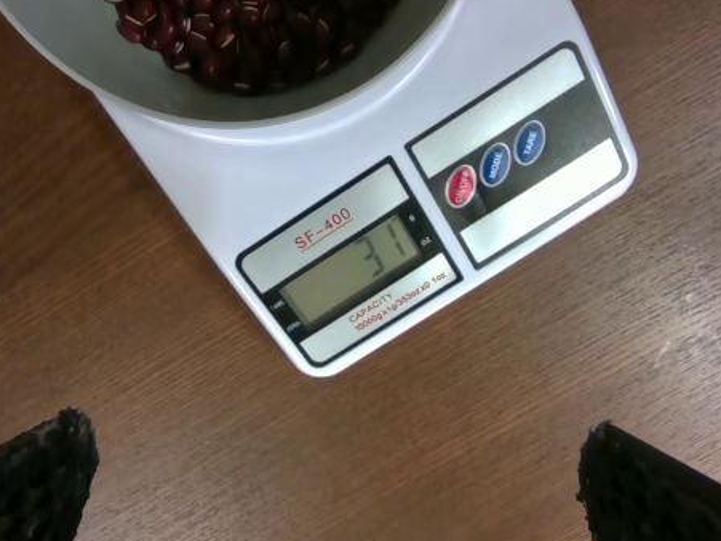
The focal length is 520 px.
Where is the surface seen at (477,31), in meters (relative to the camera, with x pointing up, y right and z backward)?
(0.081, 0.039, -0.175)

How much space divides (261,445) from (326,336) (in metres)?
0.07

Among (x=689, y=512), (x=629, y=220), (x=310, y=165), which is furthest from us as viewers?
(x=629, y=220)

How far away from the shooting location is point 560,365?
229 mm

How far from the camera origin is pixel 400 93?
0.18m

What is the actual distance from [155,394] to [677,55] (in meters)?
0.25

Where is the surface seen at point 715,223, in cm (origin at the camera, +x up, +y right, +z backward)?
(2.0, 14.9, -22.0)

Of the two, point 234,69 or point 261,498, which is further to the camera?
point 261,498

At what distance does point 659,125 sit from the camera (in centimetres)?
21.0

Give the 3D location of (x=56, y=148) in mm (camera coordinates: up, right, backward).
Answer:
(48, -118, -198)

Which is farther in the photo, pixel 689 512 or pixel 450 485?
pixel 450 485

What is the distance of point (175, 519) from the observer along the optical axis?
0.766 ft

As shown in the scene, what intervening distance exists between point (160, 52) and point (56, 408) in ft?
0.52

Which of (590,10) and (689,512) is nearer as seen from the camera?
(689,512)

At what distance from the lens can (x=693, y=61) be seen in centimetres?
20.5

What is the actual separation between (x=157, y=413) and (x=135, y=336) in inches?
1.40

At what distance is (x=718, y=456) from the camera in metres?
0.24

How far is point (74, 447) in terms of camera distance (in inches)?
3.45

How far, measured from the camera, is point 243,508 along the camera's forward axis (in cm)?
23.4

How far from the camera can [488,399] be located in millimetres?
230

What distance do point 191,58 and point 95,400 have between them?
5.95 inches

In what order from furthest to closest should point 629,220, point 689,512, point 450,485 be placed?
point 450,485, point 629,220, point 689,512
